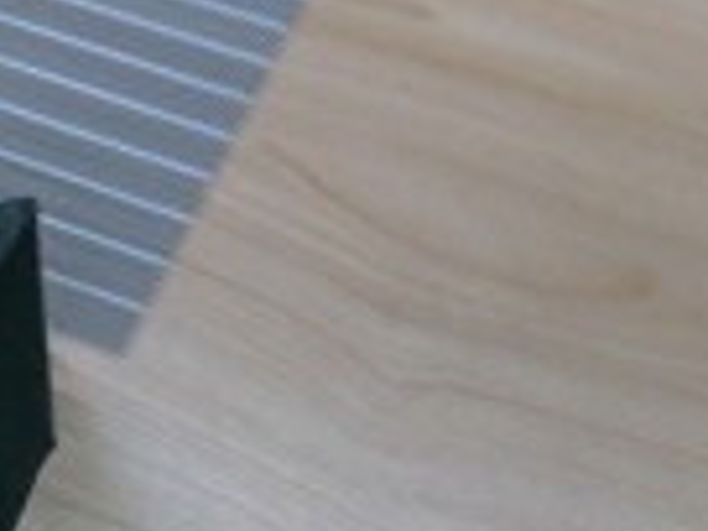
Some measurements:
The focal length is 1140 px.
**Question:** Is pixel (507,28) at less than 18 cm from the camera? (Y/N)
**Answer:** N

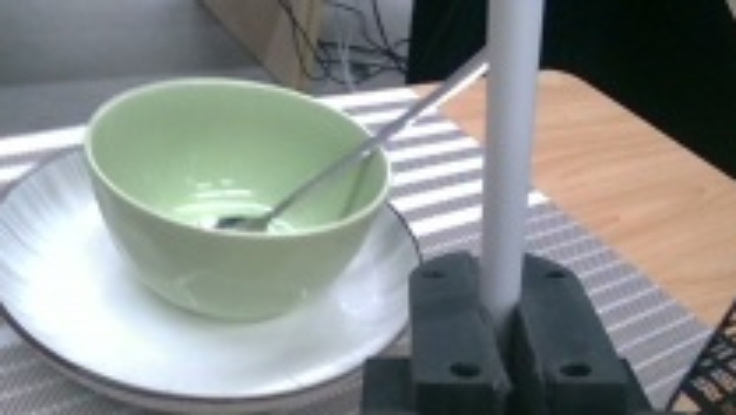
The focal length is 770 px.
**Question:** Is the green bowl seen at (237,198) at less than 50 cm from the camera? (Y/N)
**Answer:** Y

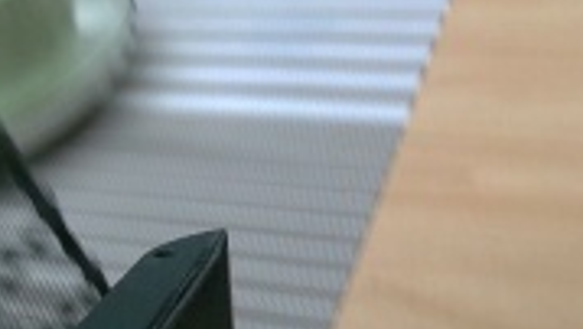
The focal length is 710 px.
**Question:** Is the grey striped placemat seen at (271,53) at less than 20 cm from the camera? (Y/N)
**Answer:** N

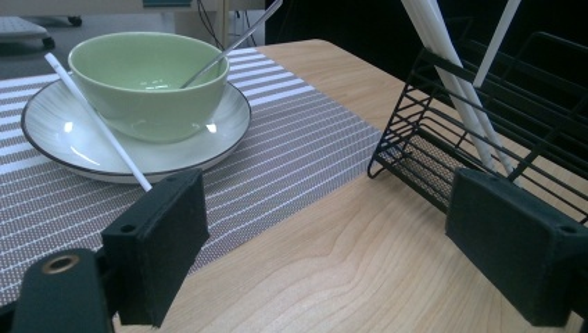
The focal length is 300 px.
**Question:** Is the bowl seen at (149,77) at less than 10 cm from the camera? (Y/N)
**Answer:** N

